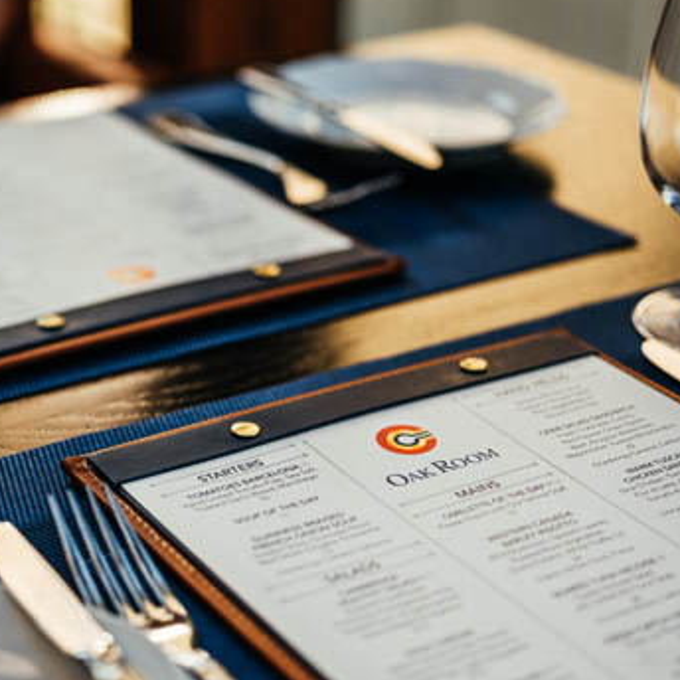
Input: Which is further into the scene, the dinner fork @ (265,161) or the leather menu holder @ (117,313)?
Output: the dinner fork
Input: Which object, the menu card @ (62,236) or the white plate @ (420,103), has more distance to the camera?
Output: the white plate
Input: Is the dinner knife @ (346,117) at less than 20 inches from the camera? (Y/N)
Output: N
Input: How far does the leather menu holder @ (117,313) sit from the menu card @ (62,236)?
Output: 3.4 inches
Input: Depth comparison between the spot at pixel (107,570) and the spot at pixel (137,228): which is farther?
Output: the spot at pixel (137,228)
